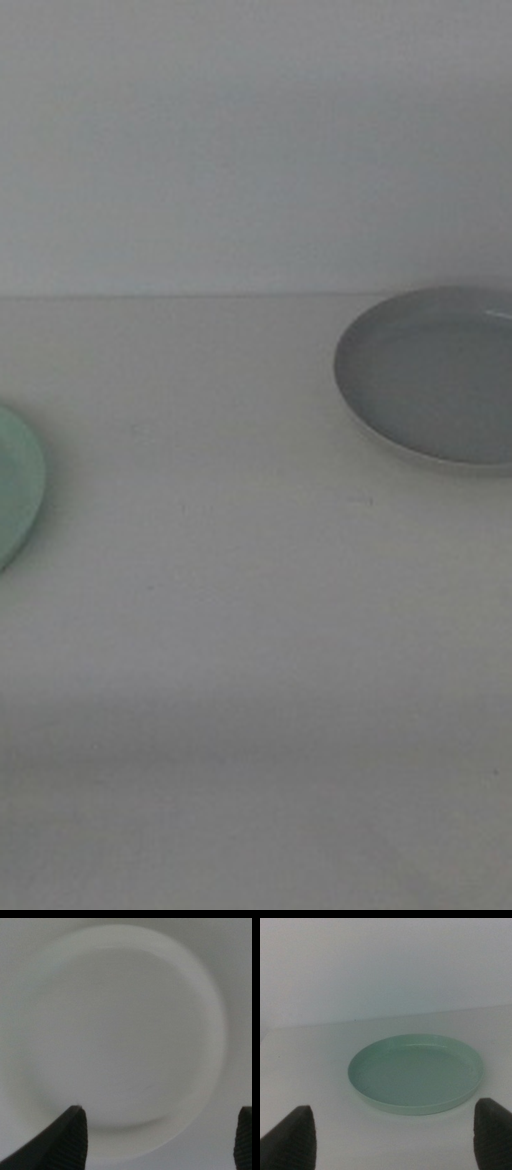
gripper has to go right for the white bowl at pixel x=123, y=1036? Return a boolean.
false
I need the approach-axis distance from the fingertips to the white bowl at pixel x=123, y=1036. Give it in cm.
15.8 cm
